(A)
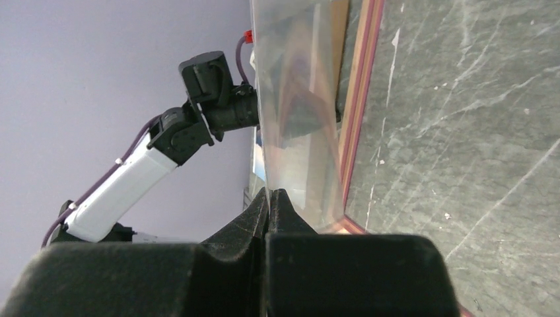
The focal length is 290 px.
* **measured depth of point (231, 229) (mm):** 88
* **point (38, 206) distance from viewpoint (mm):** 699
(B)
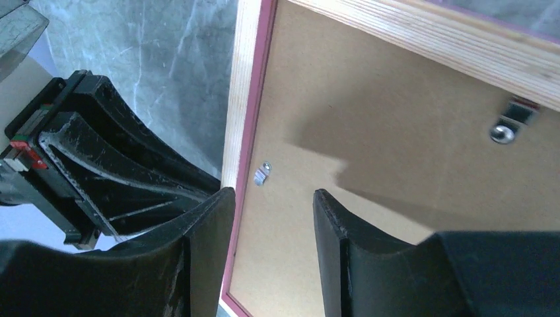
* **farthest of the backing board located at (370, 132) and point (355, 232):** backing board located at (370, 132)
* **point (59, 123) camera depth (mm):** 146
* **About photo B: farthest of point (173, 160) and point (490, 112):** point (173, 160)
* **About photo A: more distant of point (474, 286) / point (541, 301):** point (474, 286)
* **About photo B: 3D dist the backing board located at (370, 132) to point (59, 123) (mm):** 157
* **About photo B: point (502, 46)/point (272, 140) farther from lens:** point (272, 140)
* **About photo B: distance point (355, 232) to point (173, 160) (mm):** 157
